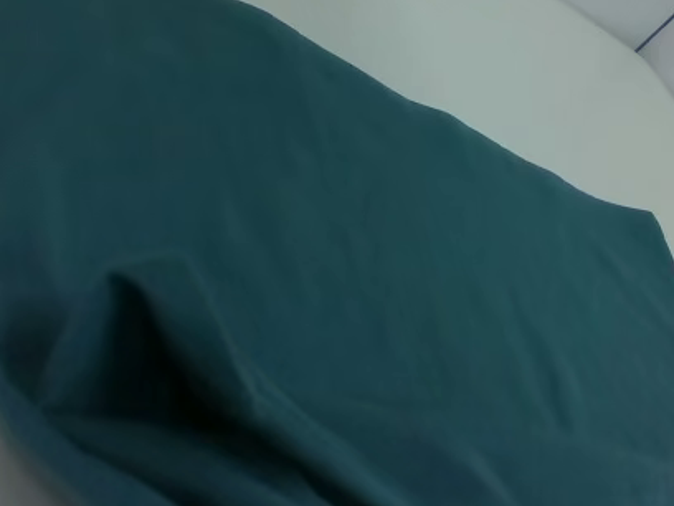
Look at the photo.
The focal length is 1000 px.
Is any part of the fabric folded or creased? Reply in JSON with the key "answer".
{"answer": "yes"}
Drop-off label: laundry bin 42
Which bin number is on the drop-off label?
Bin 42
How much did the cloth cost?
The photo can't tell me what it cost.
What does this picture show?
A dark teal piece of fabric with some folds lies on a plain white surface.
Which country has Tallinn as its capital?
Estonia
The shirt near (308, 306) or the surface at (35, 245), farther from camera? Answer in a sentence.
Between the surface at (35, 245) and the shirt near (308, 306), the one that lies farther from the camera is the shirt near (308, 306).
